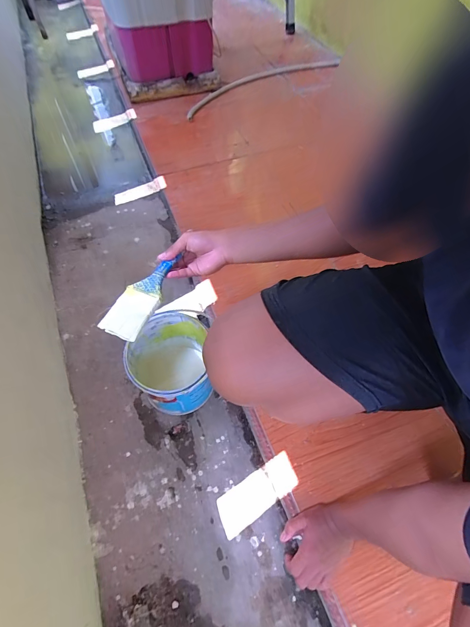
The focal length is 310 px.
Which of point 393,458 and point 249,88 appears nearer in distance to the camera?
point 393,458

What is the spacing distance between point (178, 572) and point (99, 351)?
1.679 ft

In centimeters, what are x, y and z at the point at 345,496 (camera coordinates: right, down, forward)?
(22.7, 37.5, 63.3)

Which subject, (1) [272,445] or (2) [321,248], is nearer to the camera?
(2) [321,248]

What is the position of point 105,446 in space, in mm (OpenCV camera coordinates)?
(-297, 305, 708)

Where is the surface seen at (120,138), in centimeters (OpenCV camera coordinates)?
(-48.4, -74.3, 131.1)

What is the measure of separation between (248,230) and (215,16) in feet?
6.56

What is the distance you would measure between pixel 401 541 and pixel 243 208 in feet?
3.23

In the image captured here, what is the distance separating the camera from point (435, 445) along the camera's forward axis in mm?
666

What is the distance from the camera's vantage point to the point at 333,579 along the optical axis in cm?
56.0

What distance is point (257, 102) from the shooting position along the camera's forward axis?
147.2 centimetres

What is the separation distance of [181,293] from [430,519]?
0.73m

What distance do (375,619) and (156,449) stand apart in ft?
1.67

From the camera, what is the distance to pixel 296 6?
1.84 metres

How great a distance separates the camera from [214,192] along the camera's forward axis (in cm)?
111.3

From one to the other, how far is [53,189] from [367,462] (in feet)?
4.11

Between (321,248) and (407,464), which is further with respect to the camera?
(407,464)

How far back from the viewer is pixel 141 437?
720 mm

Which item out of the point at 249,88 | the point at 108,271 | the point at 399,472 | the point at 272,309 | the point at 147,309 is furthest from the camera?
the point at 249,88

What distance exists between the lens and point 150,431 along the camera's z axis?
2.389ft

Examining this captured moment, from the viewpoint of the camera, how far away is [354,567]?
0.57 metres

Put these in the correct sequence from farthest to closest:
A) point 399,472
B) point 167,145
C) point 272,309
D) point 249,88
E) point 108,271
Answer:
point 249,88 → point 167,145 → point 108,271 → point 399,472 → point 272,309

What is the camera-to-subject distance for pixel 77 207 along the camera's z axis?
1029 mm
